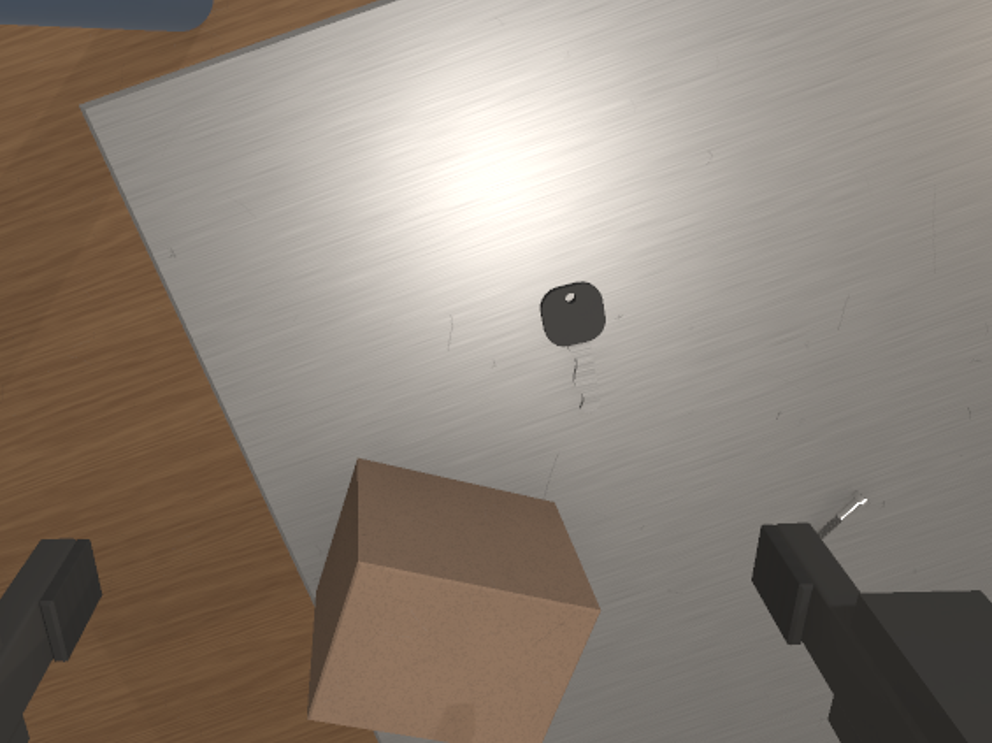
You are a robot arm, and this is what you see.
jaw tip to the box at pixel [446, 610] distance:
13.6 cm
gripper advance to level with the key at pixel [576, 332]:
16.5 cm
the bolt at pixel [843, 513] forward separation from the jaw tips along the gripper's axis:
16.7 cm
